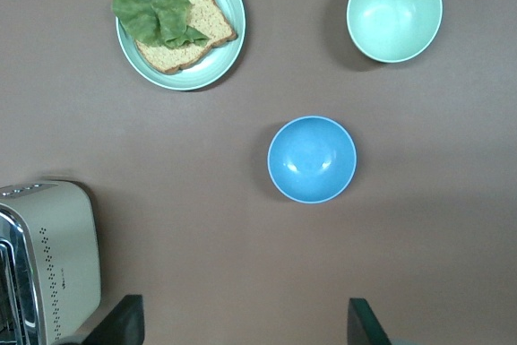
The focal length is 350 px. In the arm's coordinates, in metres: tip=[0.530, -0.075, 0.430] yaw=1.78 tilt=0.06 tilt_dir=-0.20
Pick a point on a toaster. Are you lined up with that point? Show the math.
Toaster: at (38, 266)
Where the gripper would land: (268, 185)
Error right in the image ≈ -0.302 m
Error up in the image ≈ -0.080 m
Image right, in the arm's axes = (cos(yaw), sin(yaw)) = (cos(1.78), sin(1.78)) = (-0.208, 0.978)
Image up, in the arm's axes = (-sin(yaw), cos(yaw)) = (-0.978, -0.208)
Move = error right × image right + error up × image up = -0.302 × (-0.208, 0.978) + (-0.080) × (-0.978, -0.208) = (0.141, -0.279) m
Goal = tip + move = (0.530, -0.075) + (0.141, -0.279) = (0.671, -0.354) m
Distance to move = √(0.141² + (-0.279)²) = 0.313 m
Lined up (within 0.02 m)? 0.313 ≥ 0.02, so no
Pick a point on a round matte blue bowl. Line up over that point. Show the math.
Round matte blue bowl: at (312, 157)
Where the gripper would land: (268, 185)
Error right in the image ≈ 0.074 m
Error up in the image ≈ 0.048 m
Image right, in the arm's axes = (cos(yaw), sin(yaw)) = (cos(1.78), sin(1.78)) = (-0.208, 0.978)
Image up, in the arm's axes = (-sin(yaw), cos(yaw)) = (-0.978, -0.208)
Move = error right × image right + error up × image up = 0.074 × (-0.208, 0.978) + 0.048 × (-0.978, -0.208) = (-0.062, 0.062) m
Goal = tip + move = (0.530, -0.075) + (-0.062, 0.062) = (0.468, -0.013) m
Distance to move = √((-0.062)² + 0.062²) = 0.088 m
Lined up before the move (within 0.02 m)? 0.088 ≥ 0.02, so no
